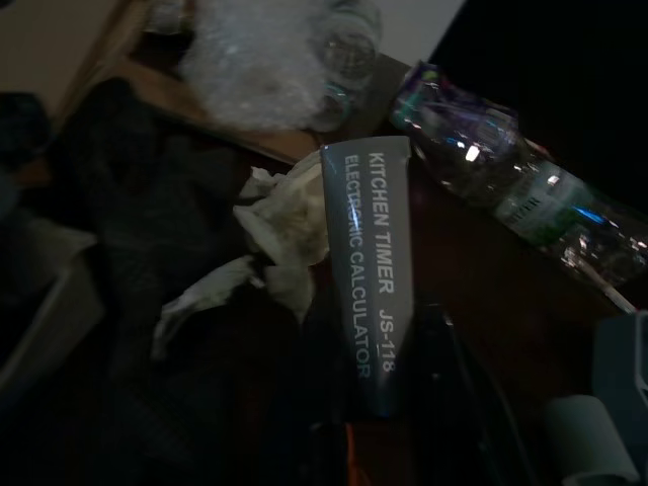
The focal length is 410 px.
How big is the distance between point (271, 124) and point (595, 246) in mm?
258

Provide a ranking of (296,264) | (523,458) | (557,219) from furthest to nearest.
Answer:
1. (557,219)
2. (296,264)
3. (523,458)

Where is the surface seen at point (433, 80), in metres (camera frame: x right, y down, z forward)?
(0.089, -0.137, 0.348)

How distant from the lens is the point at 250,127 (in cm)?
21.7

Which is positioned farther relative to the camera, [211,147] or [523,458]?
[211,147]

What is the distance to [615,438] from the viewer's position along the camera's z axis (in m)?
0.18

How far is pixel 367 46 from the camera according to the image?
0.871ft

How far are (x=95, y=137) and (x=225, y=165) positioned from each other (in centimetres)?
6.1

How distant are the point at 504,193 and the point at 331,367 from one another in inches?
11.33

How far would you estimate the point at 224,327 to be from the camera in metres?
0.17

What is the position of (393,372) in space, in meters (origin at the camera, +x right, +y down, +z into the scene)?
(0.012, 0.025, 0.078)

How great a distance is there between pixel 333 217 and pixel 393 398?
0.120 feet

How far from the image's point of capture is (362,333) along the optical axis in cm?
7.9

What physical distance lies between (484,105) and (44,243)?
338mm

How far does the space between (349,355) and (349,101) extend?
0.790 ft

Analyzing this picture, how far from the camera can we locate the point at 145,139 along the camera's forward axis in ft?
0.51

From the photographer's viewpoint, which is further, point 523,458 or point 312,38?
point 312,38

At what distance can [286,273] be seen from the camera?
0.16 meters

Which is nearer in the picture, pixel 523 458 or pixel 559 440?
pixel 523 458

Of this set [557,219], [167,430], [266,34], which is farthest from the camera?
[557,219]

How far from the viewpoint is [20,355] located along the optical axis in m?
0.10

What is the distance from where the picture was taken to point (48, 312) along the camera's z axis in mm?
102

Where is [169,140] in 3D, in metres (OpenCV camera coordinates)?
(-0.072, -0.046, 0.185)
